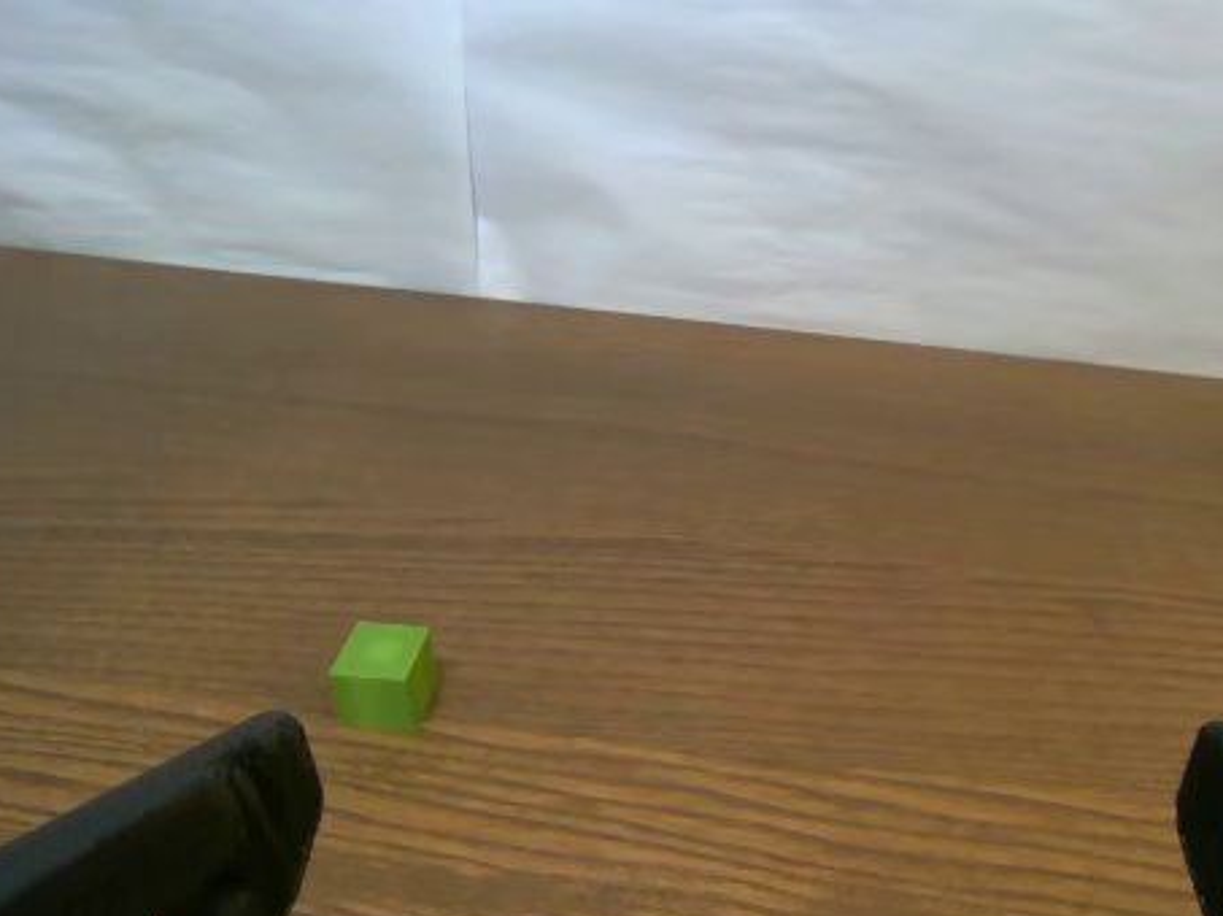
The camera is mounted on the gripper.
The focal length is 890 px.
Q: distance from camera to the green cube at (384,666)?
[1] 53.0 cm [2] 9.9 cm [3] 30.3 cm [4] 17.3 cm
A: [3] 30.3 cm
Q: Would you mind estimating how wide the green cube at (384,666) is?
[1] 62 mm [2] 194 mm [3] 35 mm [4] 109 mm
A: [3] 35 mm
